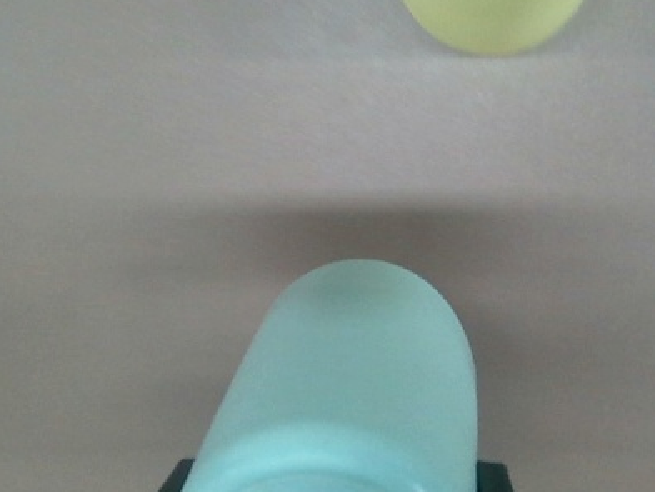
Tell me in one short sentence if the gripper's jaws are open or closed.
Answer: The jaws are open, with their dark tips apart on either side of a pale teal cup.
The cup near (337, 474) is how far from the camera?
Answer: 11.1 centimetres
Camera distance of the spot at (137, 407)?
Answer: 28.5 centimetres
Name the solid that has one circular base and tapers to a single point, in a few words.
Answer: A cone
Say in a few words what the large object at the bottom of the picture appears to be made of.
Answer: Smooth plastic, it seems
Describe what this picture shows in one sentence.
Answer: A pale teal, cup-like object sits between two dark gripper tips over a plain greyish surface, with part of a rounded yellow-green object at the top edge.
